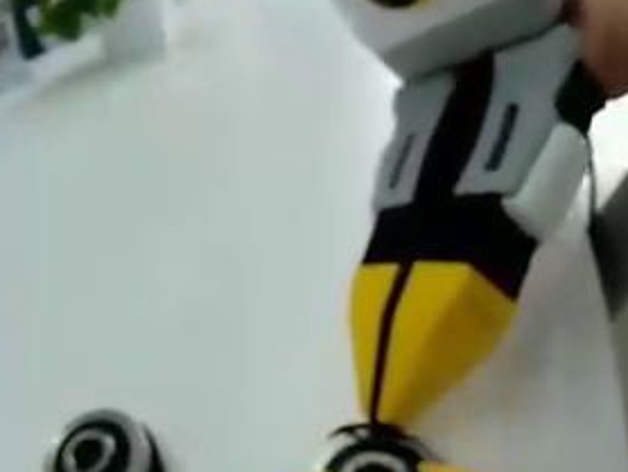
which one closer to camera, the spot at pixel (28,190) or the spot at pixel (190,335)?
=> the spot at pixel (190,335)
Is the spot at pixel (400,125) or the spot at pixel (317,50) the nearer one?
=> the spot at pixel (400,125)
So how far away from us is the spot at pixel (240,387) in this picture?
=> around 174mm
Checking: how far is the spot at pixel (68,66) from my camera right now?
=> around 825mm
